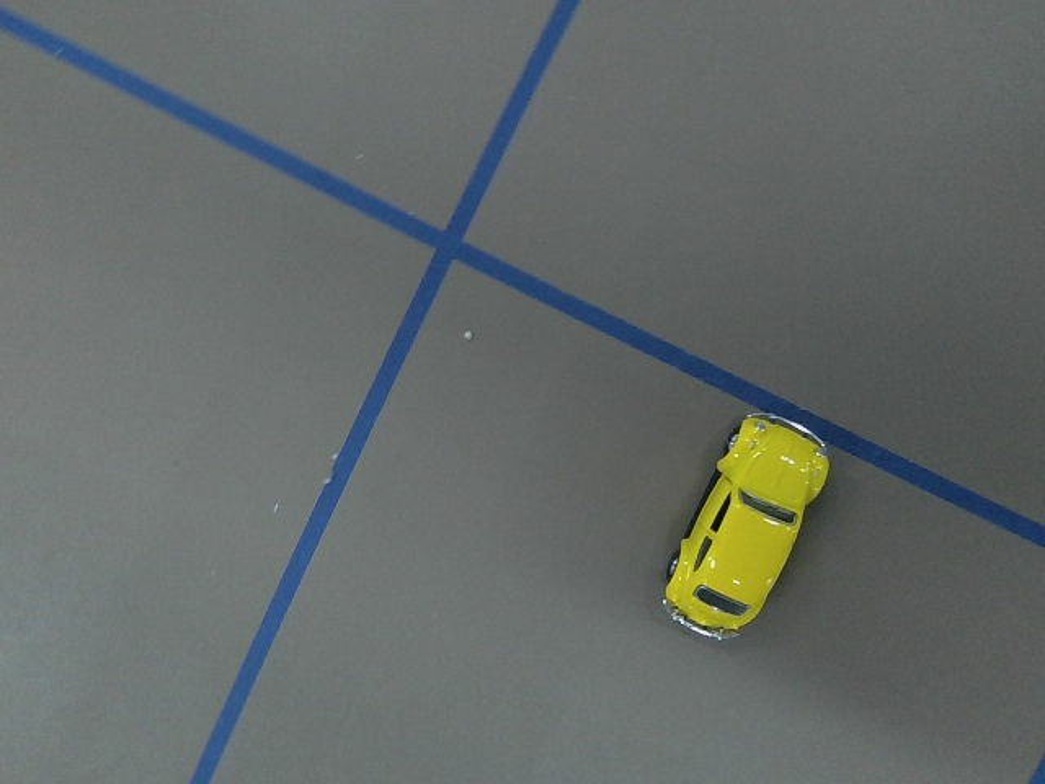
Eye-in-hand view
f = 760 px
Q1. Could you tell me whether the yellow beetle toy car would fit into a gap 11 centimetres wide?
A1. Yes.

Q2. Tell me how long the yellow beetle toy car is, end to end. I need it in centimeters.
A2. 11.3

